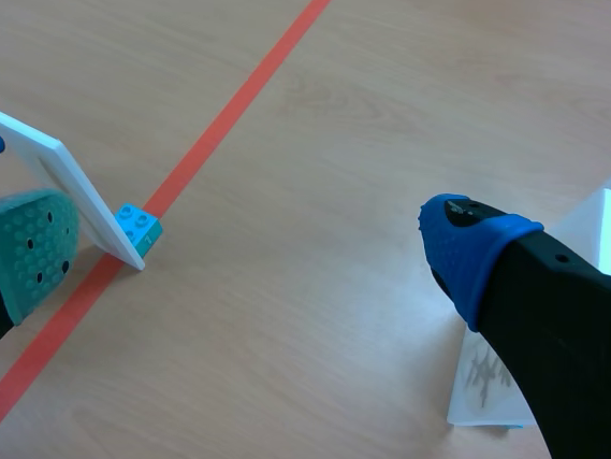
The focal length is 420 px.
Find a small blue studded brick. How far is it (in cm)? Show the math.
Pixel: (143, 228)
Endpoints: (126, 204), (153, 243)
Apparent size = sqrt((153 - 126)^2 + (243 - 204)^2) = 47 px
Real size ≈ 3.8 cm
Depth = focal length * real size / apparent size = 420 * 3.8 / 47 = 34.0 cm
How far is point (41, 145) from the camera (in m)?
0.205
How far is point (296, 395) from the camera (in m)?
0.284
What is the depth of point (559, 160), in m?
0.382
